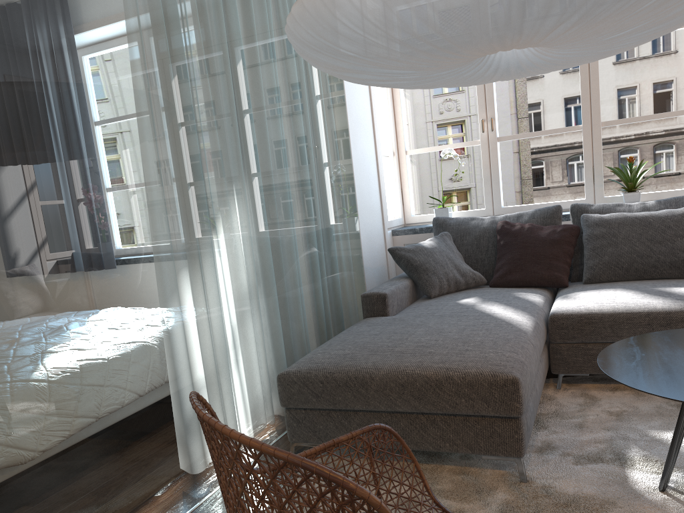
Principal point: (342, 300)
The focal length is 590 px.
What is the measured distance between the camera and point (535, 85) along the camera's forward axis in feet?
183

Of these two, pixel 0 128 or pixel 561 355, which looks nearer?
pixel 0 128

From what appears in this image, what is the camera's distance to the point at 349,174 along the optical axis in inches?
144

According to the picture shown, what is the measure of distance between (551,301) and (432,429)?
1.51m

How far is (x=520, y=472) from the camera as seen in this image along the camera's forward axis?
2097mm

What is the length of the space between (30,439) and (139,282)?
61cm

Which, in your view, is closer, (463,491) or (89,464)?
(89,464)

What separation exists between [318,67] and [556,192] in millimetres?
58996

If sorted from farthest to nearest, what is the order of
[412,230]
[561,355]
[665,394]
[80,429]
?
1. [412,230]
2. [561,355]
3. [80,429]
4. [665,394]

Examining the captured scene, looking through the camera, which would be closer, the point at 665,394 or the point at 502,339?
the point at 665,394

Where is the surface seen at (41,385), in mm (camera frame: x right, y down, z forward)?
(-826, 231, 1622)

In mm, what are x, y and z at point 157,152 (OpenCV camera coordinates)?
(-652, -523, 2085)

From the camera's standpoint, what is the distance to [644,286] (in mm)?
3093

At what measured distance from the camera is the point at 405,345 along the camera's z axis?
2.47 metres

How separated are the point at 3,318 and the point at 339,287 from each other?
213 cm

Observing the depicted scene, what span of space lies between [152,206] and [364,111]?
2267mm

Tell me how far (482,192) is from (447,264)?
5854cm

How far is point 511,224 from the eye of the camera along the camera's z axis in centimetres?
366

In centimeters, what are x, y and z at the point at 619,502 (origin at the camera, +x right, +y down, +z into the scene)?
(89, 65, 189)

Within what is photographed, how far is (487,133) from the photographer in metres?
4.28

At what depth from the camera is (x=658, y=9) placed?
1.61m

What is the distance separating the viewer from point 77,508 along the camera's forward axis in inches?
67.6

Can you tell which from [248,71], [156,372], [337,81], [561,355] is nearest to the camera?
[156,372]
